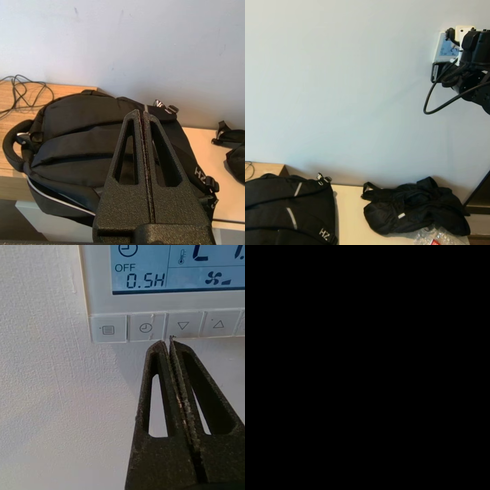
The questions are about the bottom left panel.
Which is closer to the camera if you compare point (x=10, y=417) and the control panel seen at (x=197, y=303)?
The control panel seen at (x=197, y=303).
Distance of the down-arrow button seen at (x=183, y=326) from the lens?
115 mm.
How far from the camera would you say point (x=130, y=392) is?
173 mm.
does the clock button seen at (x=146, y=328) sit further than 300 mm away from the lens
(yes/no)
No.
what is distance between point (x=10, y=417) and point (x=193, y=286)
142 mm.
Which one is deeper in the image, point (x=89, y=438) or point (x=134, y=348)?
Point (x=89, y=438).
